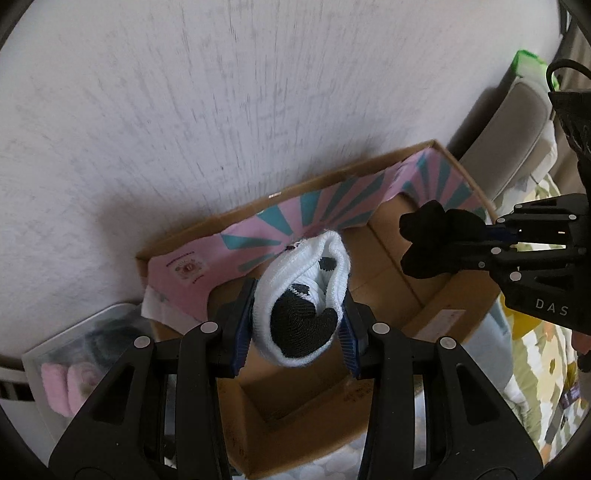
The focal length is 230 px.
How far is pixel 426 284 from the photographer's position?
28.8 cm

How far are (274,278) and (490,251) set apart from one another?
0.147m

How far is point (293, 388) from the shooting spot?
0.224 meters

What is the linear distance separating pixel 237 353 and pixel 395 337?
59mm

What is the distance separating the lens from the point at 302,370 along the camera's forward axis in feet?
0.771

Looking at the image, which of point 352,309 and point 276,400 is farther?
point 276,400

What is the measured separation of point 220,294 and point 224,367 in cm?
19.3

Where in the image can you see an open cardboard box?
[318, 421]

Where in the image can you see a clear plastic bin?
(82, 357)

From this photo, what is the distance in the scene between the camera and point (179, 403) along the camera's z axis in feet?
0.151

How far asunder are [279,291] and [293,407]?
20.4 cm

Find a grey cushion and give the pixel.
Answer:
(520, 133)

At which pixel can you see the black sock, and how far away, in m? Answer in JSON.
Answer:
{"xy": [438, 237], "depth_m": 0.153}

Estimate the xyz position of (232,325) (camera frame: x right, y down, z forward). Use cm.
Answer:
(-2.5, 3.4, 8.5)

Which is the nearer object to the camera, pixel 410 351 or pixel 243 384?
pixel 410 351

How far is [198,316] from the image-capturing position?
0.723ft

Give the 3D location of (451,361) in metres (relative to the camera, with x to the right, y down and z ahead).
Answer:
(0.055, 0.042, 0.058)

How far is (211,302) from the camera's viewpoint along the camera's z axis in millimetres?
246

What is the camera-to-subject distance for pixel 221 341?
0.255 ft

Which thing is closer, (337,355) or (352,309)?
(352,309)

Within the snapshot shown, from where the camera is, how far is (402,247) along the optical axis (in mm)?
310
